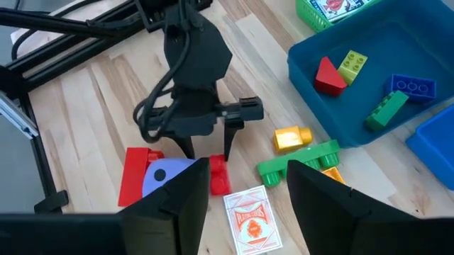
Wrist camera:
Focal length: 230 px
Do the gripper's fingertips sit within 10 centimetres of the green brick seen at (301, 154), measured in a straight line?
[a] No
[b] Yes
a

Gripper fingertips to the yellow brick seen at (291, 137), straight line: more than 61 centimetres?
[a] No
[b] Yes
a

